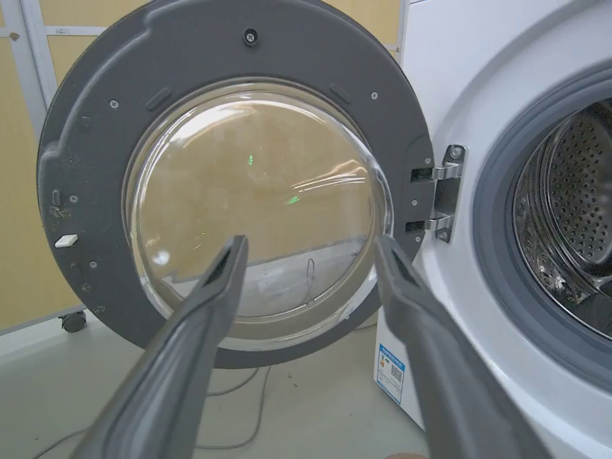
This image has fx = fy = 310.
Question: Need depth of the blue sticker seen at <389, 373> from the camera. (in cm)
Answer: around 62.6 cm

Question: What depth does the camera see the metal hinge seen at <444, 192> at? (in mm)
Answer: around 437 mm

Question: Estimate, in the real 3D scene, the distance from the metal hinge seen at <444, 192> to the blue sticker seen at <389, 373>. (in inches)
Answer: around 15.4 in

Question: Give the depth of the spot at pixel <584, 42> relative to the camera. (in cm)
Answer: around 28.4 cm

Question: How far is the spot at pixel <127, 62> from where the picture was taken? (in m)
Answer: around 0.281 m

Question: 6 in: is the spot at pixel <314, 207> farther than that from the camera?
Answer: yes

